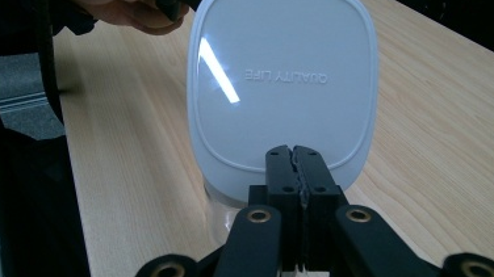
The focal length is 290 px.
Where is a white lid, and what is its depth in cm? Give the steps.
Location: (283, 74)
Edge pixels: (188, 99), (375, 99)
Size in pixels = 375 - 188 = 187 px
Physical size ≈ 8.6 cm
Distance from the camera = focal length · physical size / size in pixels = 290 · 8.6 / 187 = 13.3 cm
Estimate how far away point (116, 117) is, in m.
0.287
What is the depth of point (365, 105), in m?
0.136
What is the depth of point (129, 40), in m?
0.386
